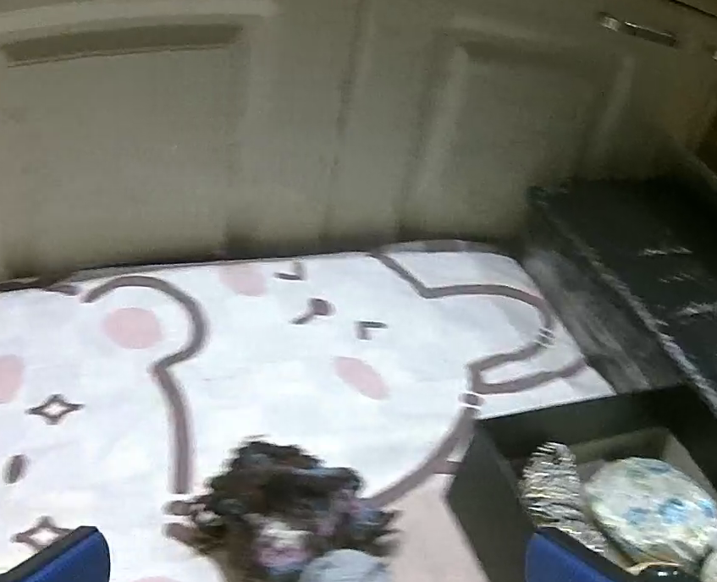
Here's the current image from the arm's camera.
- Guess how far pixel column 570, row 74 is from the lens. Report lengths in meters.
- 0.542 meters
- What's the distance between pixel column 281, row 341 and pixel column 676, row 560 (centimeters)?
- 31.9 centimeters
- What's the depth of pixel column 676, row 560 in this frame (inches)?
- 12.8 inches
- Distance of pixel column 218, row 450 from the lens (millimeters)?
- 379 millimeters
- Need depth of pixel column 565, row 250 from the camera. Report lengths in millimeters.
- 547 millimeters
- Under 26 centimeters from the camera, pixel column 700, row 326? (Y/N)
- N
